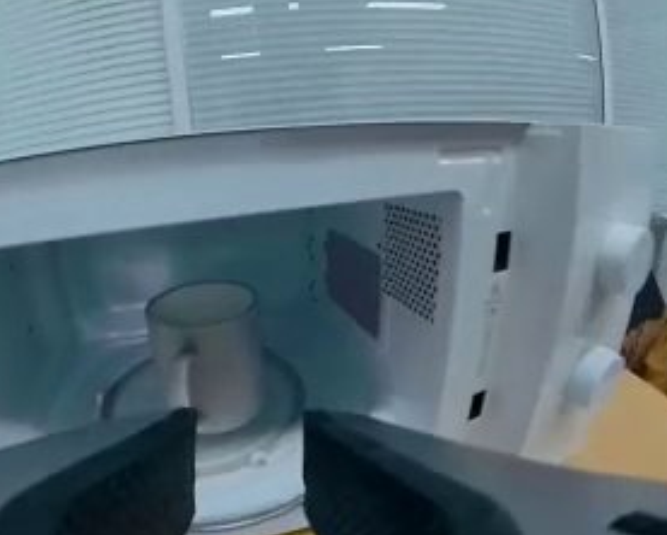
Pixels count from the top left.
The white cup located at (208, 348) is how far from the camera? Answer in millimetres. 218
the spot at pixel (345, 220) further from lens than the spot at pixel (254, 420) Yes.
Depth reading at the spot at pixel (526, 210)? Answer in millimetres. 187
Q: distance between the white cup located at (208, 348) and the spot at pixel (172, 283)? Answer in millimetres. 195
